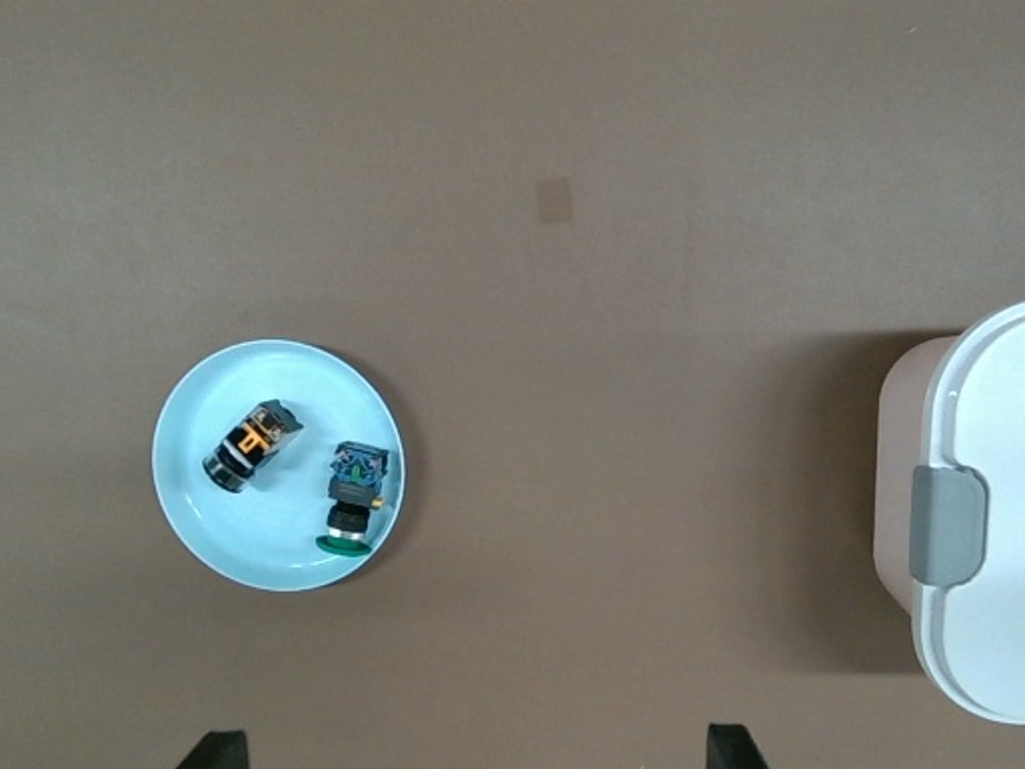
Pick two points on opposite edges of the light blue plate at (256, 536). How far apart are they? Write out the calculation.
True size ≈ 18.2 cm
Edges: (278, 342), (278, 590)
Size in the image = 590 - 342 = 248 px
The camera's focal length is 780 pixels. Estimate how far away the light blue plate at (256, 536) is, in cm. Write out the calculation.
Distance from the camera = focal length × true size / size in the image = 780 × 18.2 / 248 = 57.2 cm
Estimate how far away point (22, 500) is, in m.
0.586
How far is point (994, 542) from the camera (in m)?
0.408
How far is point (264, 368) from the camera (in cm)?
56.3
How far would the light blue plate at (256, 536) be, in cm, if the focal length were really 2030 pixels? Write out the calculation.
Distance from the camera = focal length × true size / size in the image = 2030 × 18.2 / 248 = 149.0 cm
